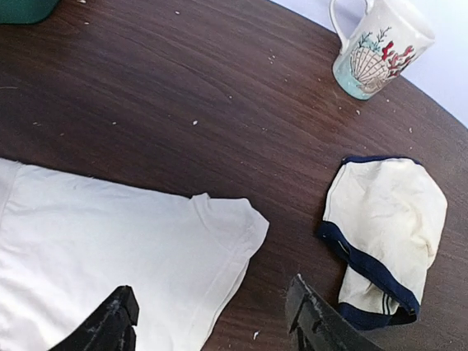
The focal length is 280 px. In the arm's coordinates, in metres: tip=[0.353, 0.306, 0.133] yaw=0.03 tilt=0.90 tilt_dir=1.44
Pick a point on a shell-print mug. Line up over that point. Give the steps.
Shell-print mug: at (394, 34)
Where the gripper would land: (183, 291)
Error right in the image ≈ 0.215 m
Error up in the image ≈ 0.231 m
Image right, in the arm's axes = (cos(yaw), sin(yaw)) = (cos(0.03), sin(0.03)) = (1.000, 0.030)
Image up, in the arm's axes = (-sin(yaw), cos(yaw)) = (-0.030, 1.000)
Move = error right × image right + error up × image up = 0.215 × (1.000, 0.030) + 0.231 × (-0.030, 1.000) = (0.208, 0.237) m
Goal = tip + move = (0.353, 0.306) + (0.208, 0.237) = (0.561, 0.543) m
Length of the move = √(0.208² + 0.237²) = 0.315 m
Lined up before the move (within 0.02 m)? 0.315 ≥ 0.02, so no
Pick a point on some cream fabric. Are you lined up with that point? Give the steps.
Cream fabric: at (57, 237)
Where the gripper would land: (183, 291)
Error right in the image ≈ -0.103 m
Error up in the image ≈ 0.034 m
Image right, in the arm's axes = (cos(yaw), sin(yaw)) = (cos(0.03), sin(0.03)) = (1.000, 0.030)
Image up, in the arm's axes = (-sin(yaw), cos(yaw)) = (-0.030, 1.000)
Move = error right × image right + error up × image up = -0.103 × (1.000, 0.030) + 0.034 × (-0.030, 1.000) = (-0.104, 0.031) m
Goal = tip + move = (0.353, 0.306) + (-0.104, 0.031) = (0.249, 0.337) m
Length of the move = √((-0.104)² + 0.031²) = 0.109 m
Lined up (within 0.02 m)? 0.109 ≥ 0.02, so no
